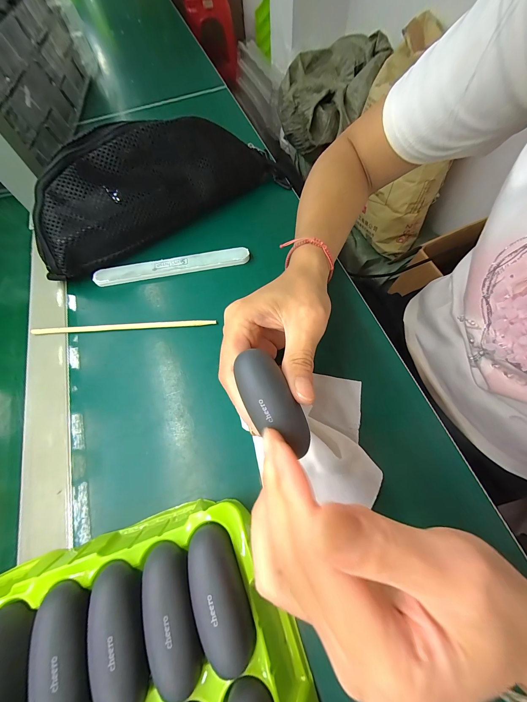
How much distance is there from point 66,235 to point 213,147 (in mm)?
188

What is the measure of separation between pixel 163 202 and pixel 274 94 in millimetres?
1341

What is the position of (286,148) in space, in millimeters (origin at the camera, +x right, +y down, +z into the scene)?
(105, -909, 1154)

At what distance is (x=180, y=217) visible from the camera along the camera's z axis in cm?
30.2

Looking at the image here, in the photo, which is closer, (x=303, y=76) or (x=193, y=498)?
(x=193, y=498)

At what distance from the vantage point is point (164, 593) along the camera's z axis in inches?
5.58

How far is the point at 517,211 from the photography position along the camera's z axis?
19.2 centimetres

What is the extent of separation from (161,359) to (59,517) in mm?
144

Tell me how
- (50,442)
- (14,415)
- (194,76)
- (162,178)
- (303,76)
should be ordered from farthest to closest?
(303,76) → (194,76) → (14,415) → (162,178) → (50,442)

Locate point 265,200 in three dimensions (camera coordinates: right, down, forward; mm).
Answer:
(3, -199, 341)

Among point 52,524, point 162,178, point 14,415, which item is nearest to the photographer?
point 52,524

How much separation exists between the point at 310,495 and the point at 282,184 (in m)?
0.370

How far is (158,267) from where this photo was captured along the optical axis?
0.289 metres

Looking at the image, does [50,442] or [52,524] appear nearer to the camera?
[52,524]

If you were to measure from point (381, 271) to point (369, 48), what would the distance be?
0.692 metres

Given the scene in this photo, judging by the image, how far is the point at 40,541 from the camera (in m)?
0.193

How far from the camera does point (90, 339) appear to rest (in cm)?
26.6

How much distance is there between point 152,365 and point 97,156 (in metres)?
0.219

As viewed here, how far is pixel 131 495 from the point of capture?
202 mm

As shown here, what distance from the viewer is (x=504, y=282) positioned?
225mm

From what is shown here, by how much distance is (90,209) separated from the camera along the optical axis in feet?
0.854

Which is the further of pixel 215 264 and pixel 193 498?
pixel 215 264

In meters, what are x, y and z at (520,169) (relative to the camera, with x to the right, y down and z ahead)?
(0.179, -0.127, 0.180)
